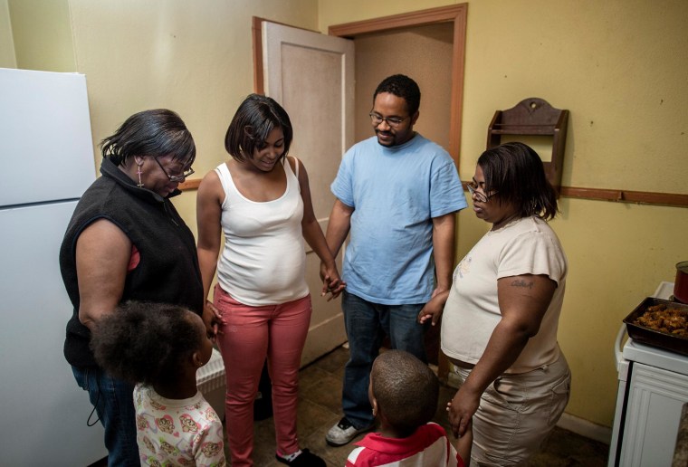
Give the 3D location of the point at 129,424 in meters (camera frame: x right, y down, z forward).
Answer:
(-0.57, 0.51, 1.24)

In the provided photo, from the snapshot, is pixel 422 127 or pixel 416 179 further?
pixel 422 127

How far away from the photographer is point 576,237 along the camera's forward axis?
2.14m

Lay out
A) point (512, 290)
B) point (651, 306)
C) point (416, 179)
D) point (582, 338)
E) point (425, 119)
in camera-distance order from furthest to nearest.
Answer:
point (425, 119), point (582, 338), point (416, 179), point (651, 306), point (512, 290)

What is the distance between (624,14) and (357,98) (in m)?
1.83

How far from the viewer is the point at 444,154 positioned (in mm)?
1839

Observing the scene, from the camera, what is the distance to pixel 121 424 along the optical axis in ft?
4.05

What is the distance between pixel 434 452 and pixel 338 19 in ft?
8.05

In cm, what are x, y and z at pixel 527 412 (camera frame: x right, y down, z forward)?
(50, 48, 126)

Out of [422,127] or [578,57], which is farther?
[422,127]

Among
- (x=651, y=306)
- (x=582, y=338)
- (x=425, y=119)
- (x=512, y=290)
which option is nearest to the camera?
(x=512, y=290)

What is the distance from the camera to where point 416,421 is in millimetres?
1008

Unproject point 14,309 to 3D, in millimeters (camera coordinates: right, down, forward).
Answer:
(-1145, 263, 1623)

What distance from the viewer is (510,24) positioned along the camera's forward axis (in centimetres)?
216

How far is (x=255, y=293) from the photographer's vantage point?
5.51 feet

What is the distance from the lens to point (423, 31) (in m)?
3.14

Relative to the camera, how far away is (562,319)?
7.38 feet

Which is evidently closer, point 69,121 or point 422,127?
point 69,121

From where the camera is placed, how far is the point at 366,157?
1.94m

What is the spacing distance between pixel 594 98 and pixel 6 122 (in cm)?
224

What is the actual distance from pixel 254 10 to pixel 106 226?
1.73 metres

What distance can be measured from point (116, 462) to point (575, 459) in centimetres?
190

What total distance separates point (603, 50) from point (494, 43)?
48cm
